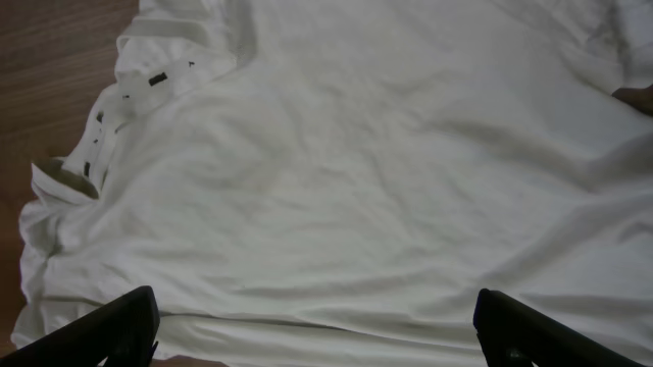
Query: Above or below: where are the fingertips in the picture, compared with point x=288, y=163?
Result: The fingertips appear below point x=288, y=163 in the picture.
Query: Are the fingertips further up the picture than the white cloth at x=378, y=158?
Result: No.
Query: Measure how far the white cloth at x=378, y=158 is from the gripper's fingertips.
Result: The gap from the gripper tips to the white cloth at x=378, y=158 is around 15.0 centimetres.
